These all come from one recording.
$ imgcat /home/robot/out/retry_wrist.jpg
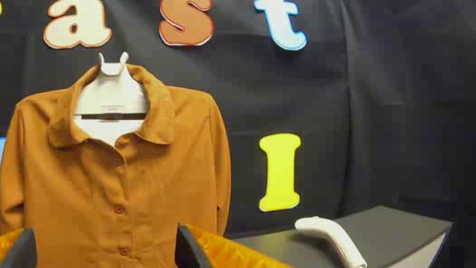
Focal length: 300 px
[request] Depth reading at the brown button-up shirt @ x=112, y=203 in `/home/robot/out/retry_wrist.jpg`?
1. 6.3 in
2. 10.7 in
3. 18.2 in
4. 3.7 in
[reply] 3.
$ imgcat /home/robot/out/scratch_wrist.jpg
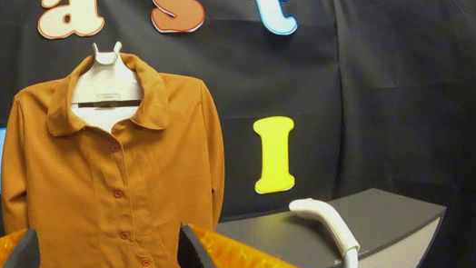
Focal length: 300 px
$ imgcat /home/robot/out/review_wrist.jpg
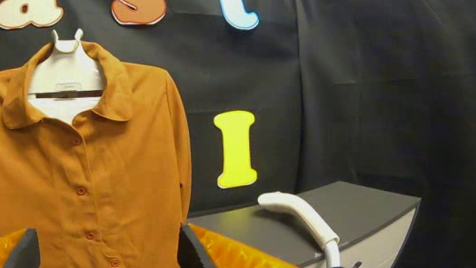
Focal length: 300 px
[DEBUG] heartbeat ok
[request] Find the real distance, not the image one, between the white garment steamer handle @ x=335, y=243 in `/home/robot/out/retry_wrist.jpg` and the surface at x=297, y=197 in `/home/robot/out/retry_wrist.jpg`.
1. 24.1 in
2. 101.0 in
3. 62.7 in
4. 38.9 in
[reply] 1.
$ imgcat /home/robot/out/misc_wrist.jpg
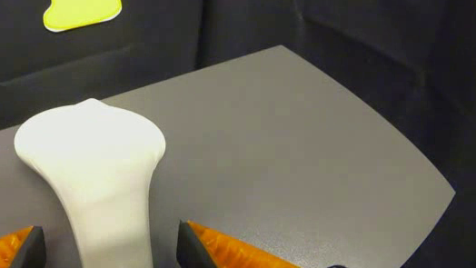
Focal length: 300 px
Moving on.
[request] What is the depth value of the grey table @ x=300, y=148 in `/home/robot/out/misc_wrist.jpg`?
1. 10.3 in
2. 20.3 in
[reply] 1.
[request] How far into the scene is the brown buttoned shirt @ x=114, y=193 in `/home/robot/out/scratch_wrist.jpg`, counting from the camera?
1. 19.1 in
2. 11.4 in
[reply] 1.
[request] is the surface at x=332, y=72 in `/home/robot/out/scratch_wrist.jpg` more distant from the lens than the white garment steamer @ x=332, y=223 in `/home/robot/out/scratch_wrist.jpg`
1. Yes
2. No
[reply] 1.
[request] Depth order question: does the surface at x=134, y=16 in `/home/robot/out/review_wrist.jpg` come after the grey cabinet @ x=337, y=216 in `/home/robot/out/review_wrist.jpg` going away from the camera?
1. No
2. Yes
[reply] 2.
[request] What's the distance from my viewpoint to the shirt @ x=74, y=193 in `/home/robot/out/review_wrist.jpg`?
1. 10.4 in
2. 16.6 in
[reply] 2.
